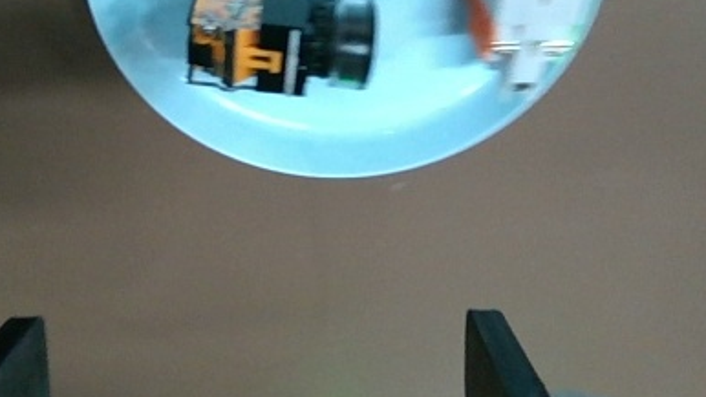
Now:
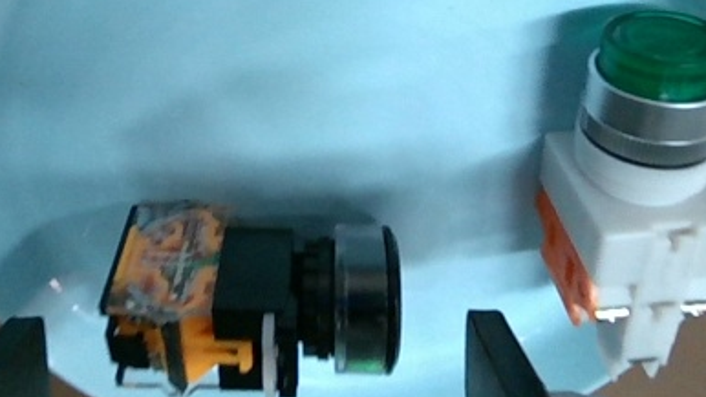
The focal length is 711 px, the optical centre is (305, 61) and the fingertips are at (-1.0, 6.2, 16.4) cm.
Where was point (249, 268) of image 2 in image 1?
[282, 9]
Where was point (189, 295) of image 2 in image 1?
[243, 18]
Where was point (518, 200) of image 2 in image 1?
out of view
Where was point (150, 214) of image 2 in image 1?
out of view
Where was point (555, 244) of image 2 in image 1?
[476, 16]
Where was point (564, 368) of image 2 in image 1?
[475, 119]
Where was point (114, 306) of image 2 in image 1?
[196, 19]
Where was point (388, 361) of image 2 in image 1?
[364, 80]
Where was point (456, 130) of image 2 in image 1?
out of view
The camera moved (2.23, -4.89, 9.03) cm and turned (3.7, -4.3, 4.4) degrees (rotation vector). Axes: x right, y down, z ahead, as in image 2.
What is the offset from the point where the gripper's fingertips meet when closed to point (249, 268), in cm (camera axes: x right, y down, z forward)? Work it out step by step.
Same point in image 1: (282, 9)
Lens distortion: small
Without the rotation = (282, 9) rotated by (-3.7, 4.3, -4.4) degrees = (333, 55)
Shift in y = 55 − 268 = -213 px
Pixels from centre = 55 − 61 = -6 px
Depth = (focal length × move down − pixels from centre × move ahead) ÷ shift = (711 × (-4.89) − (-6) × 9.03) ÷ (-213) = (-3476.79 − (-54.18)) ÷ (-213) = -3422.61 ÷ (-213) = 16.1 cm
Right of the camera = (x − centre x) × depth ÷ focal length = (249 − 305) × 16.1 ÷ 711 = -1.3 cm
Down from the camera = (y − centre y) × depth ÷ focal length = (268 − 61) × 16.1 ÷ 711 = 4.7 cm
From the fingertips = (right, down, depth) − fingertips = (-1.3, 4.7, 16.1) − (-1.0, 6.2, 16.4) = (-0.3, -1.5, -0.3) cm
Is that point where the fingertips would close? maybe
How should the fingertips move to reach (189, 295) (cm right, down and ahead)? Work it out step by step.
Same point in image 1: (243, 18)
Lens distortion: small
Without the rotation = (243, 18) rotated by (-3.7, 4.3, -4.4) degrees = (295, 67)
Shift in y = 67 − 295 = -228 px
Pixels from centre = 67 − 61 = 6 px
Depth = (focal length × move down − pixels from centre × move ahead) ÷ shift = (711 × (-4.89) − 6 × 9.03) ÷ (-228) = (-3476.79 − 54.18) ÷ (-228) = -3530.97 ÷ (-228) = 15.5 cm
Right of the camera = (x − centre x) × depth ÷ focal length = (189 − 305) × 15.5 ÷ 711 = -2.5 cm
Down from the camera = (y − centre y) × depth ÷ focal length = (295 − 61) × 15.5 ÷ 711 = 5.1 cm
From the fingertips = (right, down, depth) − fingertips = (-2.5, 5.1, 15.5) − (-1.0, 6.2, 16.4) = (-1.5, -1.1, -0.9) cm
Is that point where the fingertips would close? maybe
